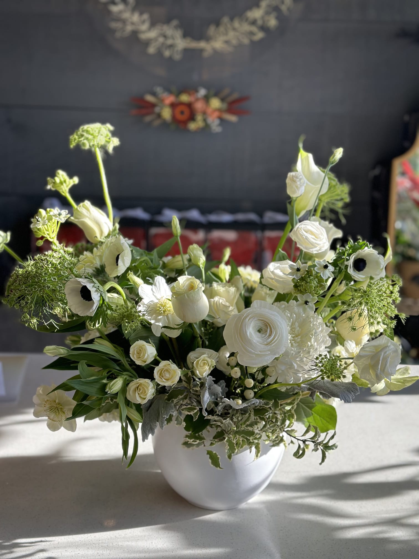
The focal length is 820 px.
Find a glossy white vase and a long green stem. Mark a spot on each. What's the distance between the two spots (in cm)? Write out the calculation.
Glossy white vase: at (208, 477), depth: about 114.0 cm
Long green stem: at (104, 184), depth: about 122.2 cm
Gap in the image plane: about 44.4 cm
Depth gap = 122.2 - 114.0 = 8.2 cm
Distance = sqrt(gap in the image plane^2 + depth gap^2) = sqrt(44.4^2 + 8.2^2) = 45.2 cm
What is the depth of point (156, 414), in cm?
105.9
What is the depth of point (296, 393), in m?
1.11
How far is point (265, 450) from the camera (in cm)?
115.6
